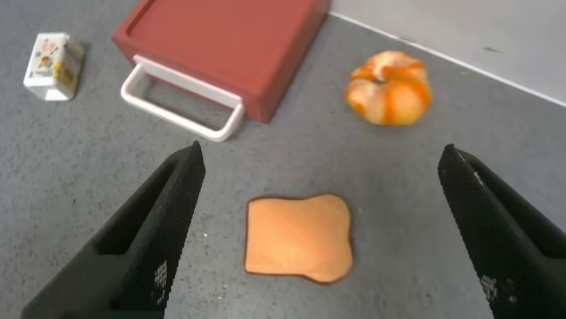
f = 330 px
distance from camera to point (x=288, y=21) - 39.3 cm
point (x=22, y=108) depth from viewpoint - 45.6 cm
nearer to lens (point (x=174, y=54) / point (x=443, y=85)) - Point (x=174, y=54)
